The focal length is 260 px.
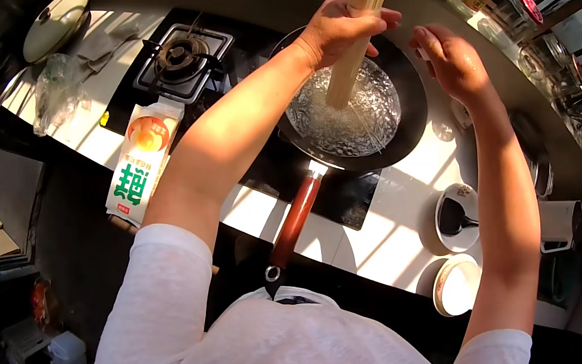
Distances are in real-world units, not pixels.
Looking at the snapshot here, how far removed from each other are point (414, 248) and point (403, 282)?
0.300ft

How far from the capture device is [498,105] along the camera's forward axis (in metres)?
0.207

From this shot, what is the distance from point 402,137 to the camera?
48.1cm

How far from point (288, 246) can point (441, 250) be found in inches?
18.53

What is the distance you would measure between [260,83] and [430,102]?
1.955 ft

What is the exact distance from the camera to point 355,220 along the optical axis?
0.581 metres

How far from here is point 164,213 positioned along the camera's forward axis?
0.235 meters

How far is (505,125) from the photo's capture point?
0.204 metres

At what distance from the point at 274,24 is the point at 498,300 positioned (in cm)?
66.8

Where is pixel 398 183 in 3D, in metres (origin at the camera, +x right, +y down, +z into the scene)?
(0.267, 0.001, 0.610)

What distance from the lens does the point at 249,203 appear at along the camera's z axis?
572 millimetres

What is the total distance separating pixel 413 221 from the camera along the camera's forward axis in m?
0.605

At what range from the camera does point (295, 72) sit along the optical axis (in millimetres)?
271

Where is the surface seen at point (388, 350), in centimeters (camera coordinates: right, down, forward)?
(10.9, 19.0, 23.2)

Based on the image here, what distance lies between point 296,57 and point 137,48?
0.607m

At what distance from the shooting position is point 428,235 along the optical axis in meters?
0.600

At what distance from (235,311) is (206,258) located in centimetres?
8.1

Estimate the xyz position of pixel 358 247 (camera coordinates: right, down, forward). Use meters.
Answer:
(0.157, 0.153, 0.579)
